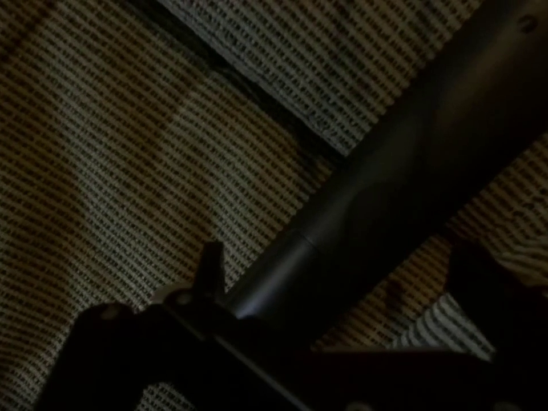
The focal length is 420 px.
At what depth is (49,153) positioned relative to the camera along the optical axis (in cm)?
21.5

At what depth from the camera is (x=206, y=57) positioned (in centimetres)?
20.8

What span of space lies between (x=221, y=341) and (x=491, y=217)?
6.91 inches

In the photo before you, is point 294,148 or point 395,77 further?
point 294,148

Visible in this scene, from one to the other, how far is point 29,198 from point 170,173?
0.074 meters

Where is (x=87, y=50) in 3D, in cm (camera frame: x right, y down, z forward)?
(-9.2, -7.6, 20.4)

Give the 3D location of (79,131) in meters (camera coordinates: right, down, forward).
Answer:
(-0.099, -0.038, 0.211)

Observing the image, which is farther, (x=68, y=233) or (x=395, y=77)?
(x=68, y=233)

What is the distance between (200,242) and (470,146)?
5.46 inches

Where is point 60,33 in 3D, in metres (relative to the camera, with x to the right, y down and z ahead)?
(-0.105, -0.085, 0.204)

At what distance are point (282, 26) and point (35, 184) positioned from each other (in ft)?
0.484

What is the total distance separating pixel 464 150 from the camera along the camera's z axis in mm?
189

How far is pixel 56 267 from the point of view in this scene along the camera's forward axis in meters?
0.223

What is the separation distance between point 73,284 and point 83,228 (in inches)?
1.26

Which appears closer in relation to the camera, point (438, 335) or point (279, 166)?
point (438, 335)

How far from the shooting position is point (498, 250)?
0.732 feet

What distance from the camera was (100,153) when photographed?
0.211m

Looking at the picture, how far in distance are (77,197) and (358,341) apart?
170 mm

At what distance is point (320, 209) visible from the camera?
205mm

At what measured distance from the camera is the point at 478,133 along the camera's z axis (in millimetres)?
186

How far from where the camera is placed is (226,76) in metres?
0.210
